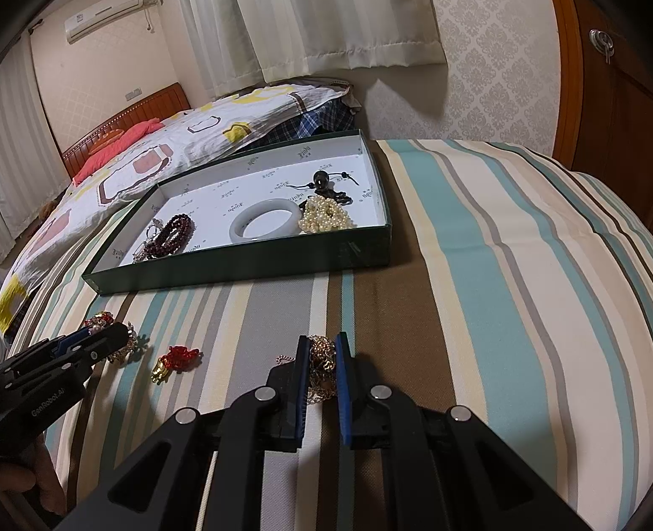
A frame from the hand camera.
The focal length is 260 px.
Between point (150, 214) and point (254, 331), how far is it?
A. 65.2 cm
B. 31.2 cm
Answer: B.
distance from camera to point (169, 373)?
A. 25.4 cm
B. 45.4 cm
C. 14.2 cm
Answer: C.
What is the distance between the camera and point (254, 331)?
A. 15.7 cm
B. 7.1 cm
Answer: A.
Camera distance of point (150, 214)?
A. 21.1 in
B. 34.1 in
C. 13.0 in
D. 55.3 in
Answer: C.
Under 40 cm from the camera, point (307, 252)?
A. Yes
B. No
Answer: A.
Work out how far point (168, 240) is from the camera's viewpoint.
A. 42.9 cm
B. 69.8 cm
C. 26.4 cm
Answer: C.
